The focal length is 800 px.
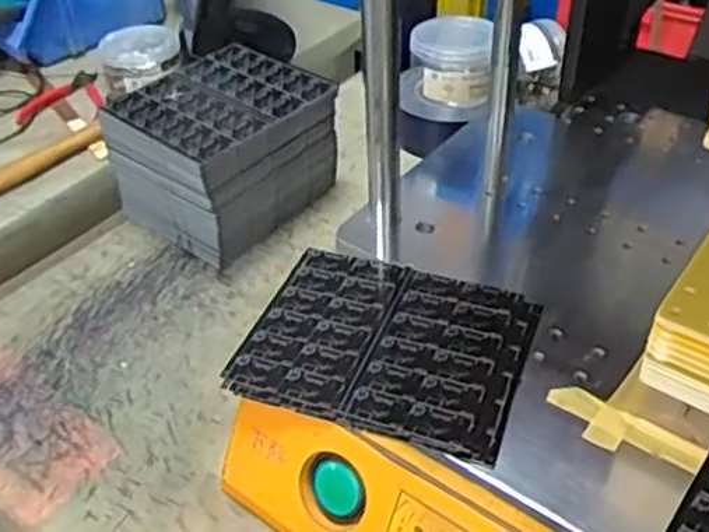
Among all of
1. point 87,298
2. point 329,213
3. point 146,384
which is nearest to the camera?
point 146,384

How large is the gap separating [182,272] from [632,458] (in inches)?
16.06

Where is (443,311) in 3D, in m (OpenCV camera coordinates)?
(0.061, 0.031, 0.544)

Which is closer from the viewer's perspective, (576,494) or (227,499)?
(576,494)

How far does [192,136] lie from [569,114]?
339 mm

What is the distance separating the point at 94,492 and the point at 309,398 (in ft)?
0.567

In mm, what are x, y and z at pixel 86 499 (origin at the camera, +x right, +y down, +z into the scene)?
(-181, 157, 536)

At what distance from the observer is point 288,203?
74.2cm

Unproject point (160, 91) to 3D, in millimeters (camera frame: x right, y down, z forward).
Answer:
(-169, -152, 694)

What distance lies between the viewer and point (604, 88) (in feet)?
2.519

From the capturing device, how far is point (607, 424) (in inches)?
18.67

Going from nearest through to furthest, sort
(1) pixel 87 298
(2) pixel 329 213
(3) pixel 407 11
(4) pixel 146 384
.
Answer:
(4) pixel 146 384
(1) pixel 87 298
(2) pixel 329 213
(3) pixel 407 11

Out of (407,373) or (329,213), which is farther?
(329,213)

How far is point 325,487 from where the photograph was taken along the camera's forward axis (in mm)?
497

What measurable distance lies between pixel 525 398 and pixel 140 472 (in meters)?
0.266

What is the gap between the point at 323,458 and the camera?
0.499 m

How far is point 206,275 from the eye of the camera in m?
0.705

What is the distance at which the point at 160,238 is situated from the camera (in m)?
0.737

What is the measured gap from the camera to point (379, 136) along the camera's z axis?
0.573m

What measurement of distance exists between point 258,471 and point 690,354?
266mm

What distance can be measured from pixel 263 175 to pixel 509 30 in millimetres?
239

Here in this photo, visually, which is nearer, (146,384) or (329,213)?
(146,384)

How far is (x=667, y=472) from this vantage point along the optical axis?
454 millimetres
